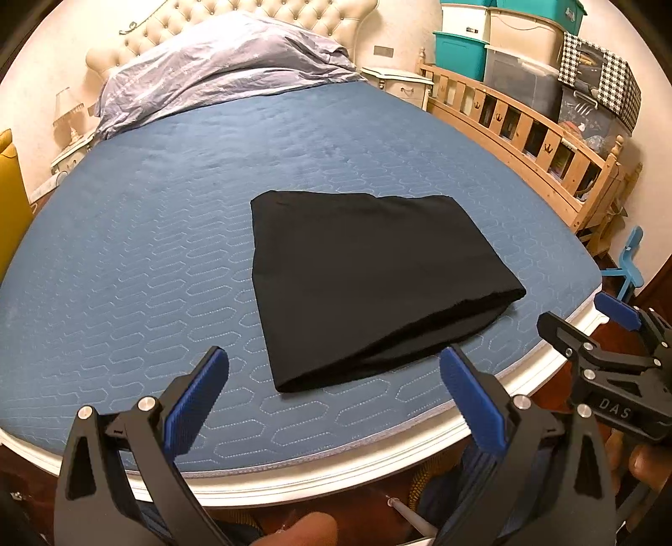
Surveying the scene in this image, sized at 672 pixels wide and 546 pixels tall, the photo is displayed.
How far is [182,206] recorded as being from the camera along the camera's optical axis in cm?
43.2

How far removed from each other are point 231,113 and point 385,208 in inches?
34.36

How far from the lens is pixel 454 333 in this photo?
0.278 m

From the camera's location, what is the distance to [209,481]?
0.593ft

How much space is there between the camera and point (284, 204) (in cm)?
38.5

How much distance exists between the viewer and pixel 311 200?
0.391 meters

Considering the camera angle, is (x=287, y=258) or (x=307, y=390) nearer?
(x=307, y=390)

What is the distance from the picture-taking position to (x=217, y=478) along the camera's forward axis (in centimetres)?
18.5

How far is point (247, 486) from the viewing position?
0.186 meters

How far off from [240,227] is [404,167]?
36.9cm

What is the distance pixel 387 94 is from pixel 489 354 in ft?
4.216

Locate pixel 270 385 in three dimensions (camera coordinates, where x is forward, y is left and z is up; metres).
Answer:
(0.247, 0.066, -0.106)

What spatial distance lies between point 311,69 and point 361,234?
1.418 meters

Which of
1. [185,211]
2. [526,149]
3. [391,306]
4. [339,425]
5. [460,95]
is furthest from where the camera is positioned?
[460,95]

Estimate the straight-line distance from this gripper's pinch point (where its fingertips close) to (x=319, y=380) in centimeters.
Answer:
13.9

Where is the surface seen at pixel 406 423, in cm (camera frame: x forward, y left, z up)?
(22.6, -7.1, -14.0)

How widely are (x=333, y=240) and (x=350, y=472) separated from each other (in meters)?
0.279

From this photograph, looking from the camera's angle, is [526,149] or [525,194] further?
[526,149]

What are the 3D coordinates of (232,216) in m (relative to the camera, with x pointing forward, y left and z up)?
(0.408, 0.173, 0.110)

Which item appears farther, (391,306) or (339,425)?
(391,306)

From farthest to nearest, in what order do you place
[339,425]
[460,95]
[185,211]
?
[460,95], [185,211], [339,425]

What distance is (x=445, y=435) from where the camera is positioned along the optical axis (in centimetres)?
22.3

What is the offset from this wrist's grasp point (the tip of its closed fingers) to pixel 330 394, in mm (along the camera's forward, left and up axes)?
(113, 4, -78)

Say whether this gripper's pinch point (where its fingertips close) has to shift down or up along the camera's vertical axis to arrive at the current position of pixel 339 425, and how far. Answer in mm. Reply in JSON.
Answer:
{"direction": "down", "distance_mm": 103}

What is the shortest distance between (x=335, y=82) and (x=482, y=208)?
1.349m

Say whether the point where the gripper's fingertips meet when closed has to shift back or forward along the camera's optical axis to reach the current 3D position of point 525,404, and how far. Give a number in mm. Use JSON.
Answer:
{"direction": "back", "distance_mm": 68}

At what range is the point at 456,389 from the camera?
9.9 centimetres
